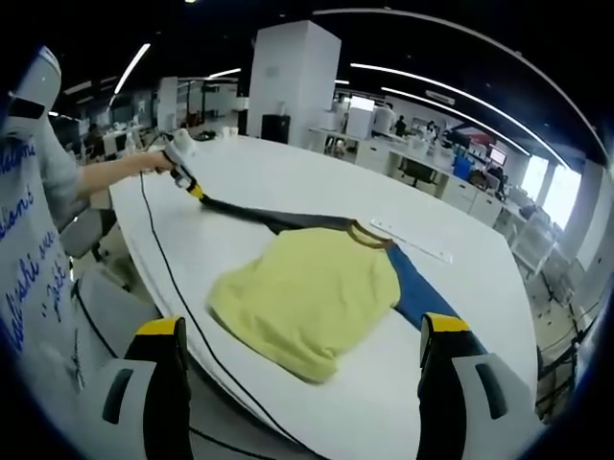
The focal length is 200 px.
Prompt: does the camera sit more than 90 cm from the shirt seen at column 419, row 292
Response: Nope.

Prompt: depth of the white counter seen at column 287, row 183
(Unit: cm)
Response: That's 78.5 cm.

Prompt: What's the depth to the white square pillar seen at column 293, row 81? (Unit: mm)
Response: Around 2316 mm.

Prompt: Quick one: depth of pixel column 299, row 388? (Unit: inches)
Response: It's roughly 8.8 in from the lens.

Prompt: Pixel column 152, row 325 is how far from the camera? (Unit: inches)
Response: 3.1 in.

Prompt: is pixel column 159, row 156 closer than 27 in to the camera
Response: Yep.

